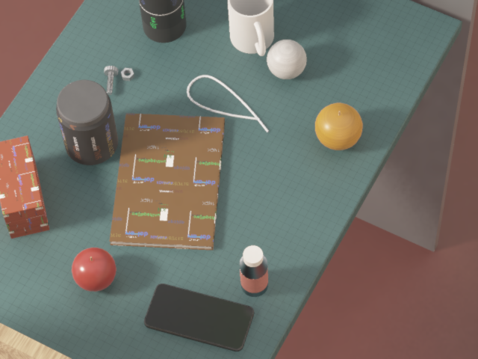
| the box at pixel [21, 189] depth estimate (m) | 2.5 |
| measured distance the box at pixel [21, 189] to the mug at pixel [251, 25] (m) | 0.5 |
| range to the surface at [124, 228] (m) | 2.5 |
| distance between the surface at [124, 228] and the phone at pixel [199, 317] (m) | 0.2 |
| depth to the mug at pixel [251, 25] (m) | 2.6 |
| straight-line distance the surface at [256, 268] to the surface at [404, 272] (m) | 1.1 |
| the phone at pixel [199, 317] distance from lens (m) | 2.5 |
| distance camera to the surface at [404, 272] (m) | 3.5 |
